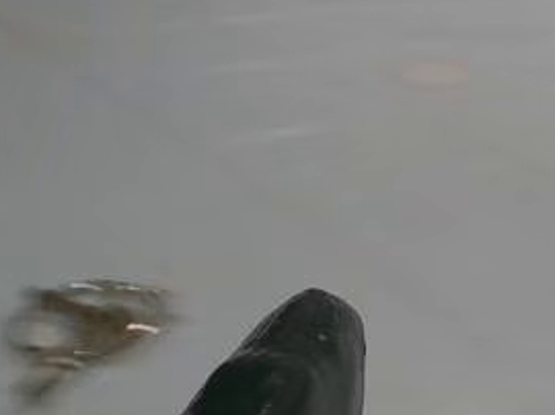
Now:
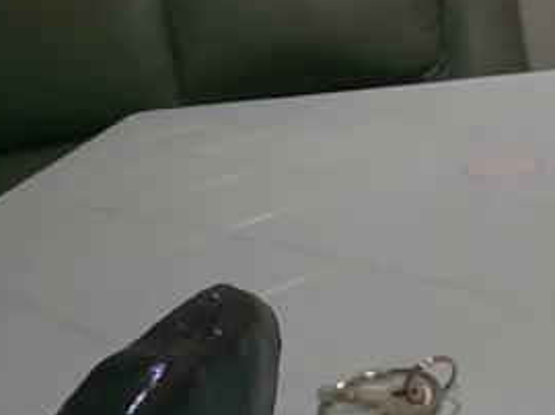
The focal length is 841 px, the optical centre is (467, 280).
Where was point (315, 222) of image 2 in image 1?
[203, 96]
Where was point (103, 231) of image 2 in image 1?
out of view
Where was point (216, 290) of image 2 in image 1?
on the gripper
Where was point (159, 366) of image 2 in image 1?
on the gripper
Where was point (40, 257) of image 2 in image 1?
out of view
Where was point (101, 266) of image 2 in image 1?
out of view
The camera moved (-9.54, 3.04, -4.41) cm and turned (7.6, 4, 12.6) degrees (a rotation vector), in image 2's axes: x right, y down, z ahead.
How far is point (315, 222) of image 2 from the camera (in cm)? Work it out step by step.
In image 1: (203, 96)
Lens distortion: small
Corrected for the turn = (203, 96) rotated by (-7.6, -4, -12.6) degrees = (120, 275)
Parallax in x = 120 − 315 = -195 px
Pixels from centre = 120 − 467 = -347 px
Depth = (focal length × move right − pixels from centre × move ahead) ÷ parallax = (841 × (-9.54) − (-347) × (-4.41)) ÷ (-195) = (-8023.14 − 1530.27) ÷ (-195) = -9553.41 ÷ (-195) = 49.0 cm
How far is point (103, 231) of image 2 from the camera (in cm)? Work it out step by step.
In image 1: out of view, so can't triangulate
Depth by eye ≈ 51.9 cm
